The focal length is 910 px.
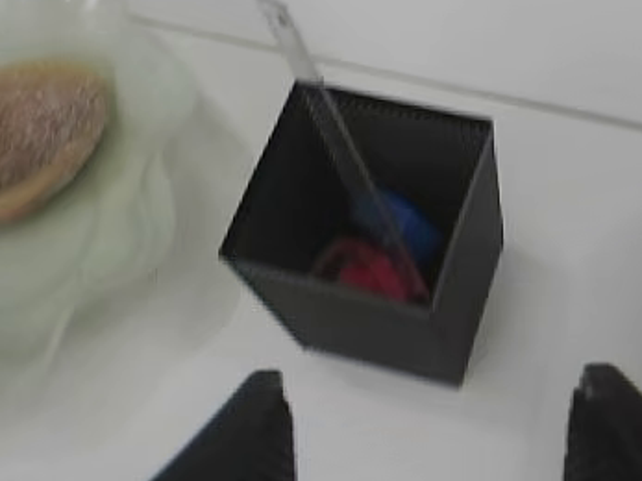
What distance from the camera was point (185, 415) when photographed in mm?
393

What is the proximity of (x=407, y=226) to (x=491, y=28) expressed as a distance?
0.443 feet

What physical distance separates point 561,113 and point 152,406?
0.726ft

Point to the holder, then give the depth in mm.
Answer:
[376,304], 285 mm

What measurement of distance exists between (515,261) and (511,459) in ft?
0.274

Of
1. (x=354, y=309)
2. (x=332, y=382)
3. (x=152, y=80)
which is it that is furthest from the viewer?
(x=152, y=80)

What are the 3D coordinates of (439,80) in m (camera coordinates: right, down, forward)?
(0.057, -0.077, 0.432)

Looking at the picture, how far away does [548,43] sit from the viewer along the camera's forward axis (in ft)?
1.394

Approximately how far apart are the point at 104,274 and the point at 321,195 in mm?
117

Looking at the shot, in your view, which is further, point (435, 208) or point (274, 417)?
point (435, 208)

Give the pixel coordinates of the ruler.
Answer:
(309,80)

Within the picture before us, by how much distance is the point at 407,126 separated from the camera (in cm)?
31.3

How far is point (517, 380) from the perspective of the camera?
36.5cm

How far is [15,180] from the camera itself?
41.3cm

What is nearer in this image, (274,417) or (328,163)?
(274,417)

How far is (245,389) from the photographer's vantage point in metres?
0.115

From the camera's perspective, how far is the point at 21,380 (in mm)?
370

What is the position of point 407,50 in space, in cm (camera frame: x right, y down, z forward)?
(4.2, -9.3, 44.2)

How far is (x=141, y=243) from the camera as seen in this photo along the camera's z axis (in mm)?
414
